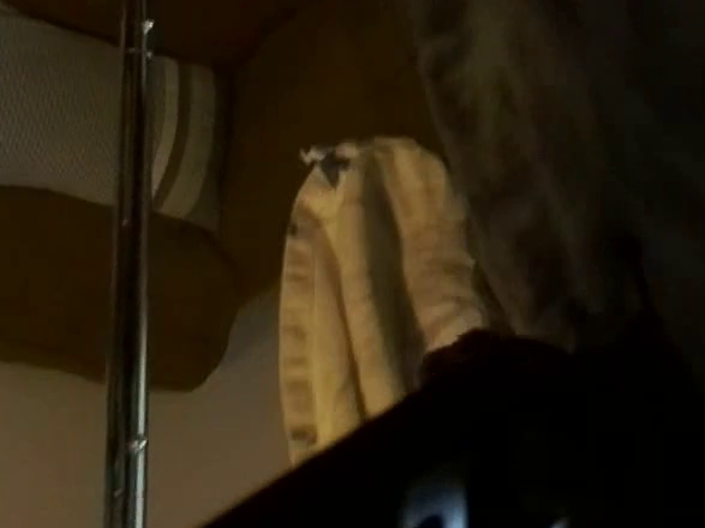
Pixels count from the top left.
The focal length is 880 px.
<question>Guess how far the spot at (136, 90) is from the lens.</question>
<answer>2.3 feet</answer>
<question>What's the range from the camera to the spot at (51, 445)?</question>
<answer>5.5 feet</answer>
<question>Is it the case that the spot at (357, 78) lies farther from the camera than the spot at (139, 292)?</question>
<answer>Yes</answer>
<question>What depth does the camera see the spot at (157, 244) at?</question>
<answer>5.2 feet</answer>
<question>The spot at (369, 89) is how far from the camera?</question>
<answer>4.7 feet</answer>
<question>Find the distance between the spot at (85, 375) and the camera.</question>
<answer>5.4 feet</answer>
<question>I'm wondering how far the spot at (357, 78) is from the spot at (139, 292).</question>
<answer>2.9 feet</answer>
